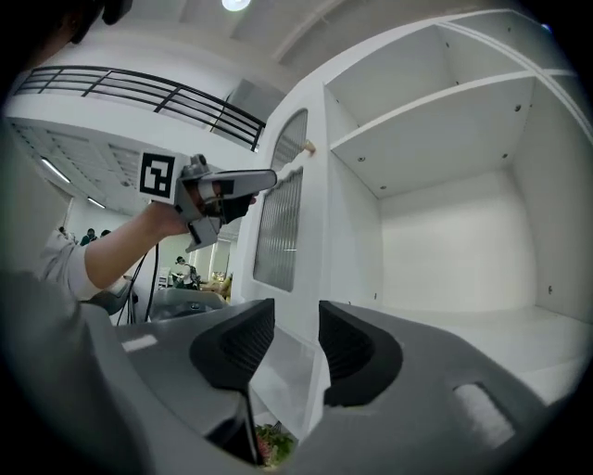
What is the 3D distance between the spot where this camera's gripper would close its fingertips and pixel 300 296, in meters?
0.097

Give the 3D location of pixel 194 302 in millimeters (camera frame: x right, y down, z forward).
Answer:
(-582, 379, 641)

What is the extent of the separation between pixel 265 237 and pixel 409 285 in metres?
0.363

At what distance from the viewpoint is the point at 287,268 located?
0.245 metres

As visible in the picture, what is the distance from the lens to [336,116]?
281 millimetres

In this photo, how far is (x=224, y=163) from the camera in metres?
1.431

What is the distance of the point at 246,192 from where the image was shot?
0.593 feet

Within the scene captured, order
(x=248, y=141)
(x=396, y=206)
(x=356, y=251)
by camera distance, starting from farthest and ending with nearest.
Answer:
1. (x=248, y=141)
2. (x=396, y=206)
3. (x=356, y=251)

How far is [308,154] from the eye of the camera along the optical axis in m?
0.259

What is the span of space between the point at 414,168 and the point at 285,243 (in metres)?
0.308

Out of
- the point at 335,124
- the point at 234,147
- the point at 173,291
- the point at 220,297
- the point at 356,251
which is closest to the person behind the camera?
the point at 356,251

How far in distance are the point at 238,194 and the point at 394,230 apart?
0.357 metres

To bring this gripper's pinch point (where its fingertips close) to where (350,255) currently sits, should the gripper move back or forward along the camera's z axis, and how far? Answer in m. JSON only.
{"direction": "forward", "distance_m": 0.110}

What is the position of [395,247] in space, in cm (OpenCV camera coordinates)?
(24.4, 2.9, 30.7)

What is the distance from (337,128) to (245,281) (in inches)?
17.82

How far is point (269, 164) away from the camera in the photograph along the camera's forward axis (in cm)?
43.7

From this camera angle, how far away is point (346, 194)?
0.759ft

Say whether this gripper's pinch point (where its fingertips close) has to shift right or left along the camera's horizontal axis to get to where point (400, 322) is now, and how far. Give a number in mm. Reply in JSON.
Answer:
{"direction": "right", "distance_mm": 59}

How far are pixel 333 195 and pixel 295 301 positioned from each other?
0.173 meters

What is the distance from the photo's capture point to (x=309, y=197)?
227 millimetres

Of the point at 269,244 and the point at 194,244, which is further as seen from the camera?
the point at 269,244

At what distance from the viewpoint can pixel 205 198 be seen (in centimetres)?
16.5

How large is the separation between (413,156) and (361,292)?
273mm

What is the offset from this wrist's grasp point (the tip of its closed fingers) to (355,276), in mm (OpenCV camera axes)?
(105, 15, 114)

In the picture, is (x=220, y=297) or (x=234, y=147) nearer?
(x=220, y=297)

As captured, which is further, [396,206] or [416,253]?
[396,206]

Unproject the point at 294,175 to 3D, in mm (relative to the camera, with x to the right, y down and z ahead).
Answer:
(-7, -132, 294)
